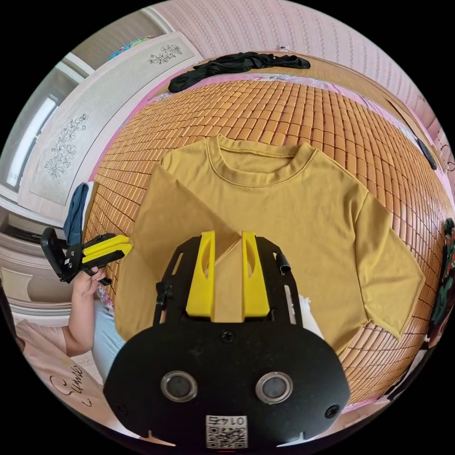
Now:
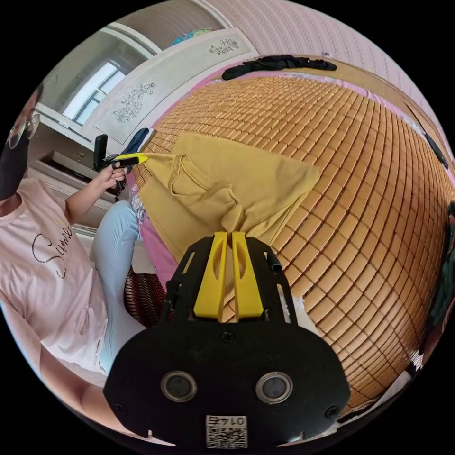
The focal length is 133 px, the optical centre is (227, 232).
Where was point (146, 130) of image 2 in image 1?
[85, 187]
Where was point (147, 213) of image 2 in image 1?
hidden
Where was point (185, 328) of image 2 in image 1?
on the gripper
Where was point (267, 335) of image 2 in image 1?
on the gripper
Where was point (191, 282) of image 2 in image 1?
on the gripper
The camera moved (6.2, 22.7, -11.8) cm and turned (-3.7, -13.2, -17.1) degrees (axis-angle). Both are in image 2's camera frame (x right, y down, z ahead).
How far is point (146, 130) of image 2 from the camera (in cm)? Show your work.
In image 1: (85, 187)
Lens distortion: too large to triangulate
Estimated depth ≈ 52.6 cm
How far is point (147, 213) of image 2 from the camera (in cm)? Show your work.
In image 1: hidden, so can't triangulate
Estimated depth ≈ 33.9 cm
